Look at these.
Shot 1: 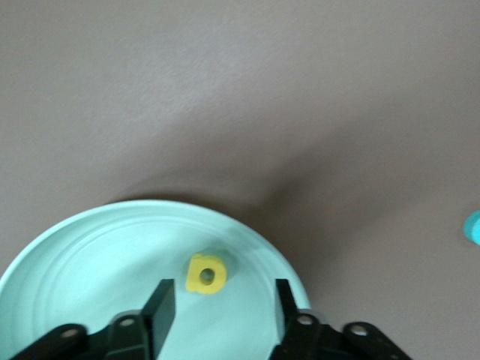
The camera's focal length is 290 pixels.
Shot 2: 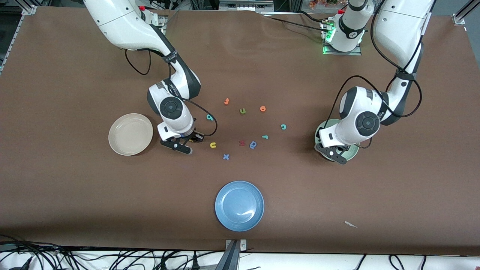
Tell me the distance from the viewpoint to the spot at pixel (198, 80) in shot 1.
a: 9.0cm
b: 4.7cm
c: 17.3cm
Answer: c: 17.3cm
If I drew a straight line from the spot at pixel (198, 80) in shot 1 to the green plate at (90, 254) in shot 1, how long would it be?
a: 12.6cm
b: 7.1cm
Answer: a: 12.6cm
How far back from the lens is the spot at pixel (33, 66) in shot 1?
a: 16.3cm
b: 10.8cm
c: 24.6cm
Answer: a: 16.3cm
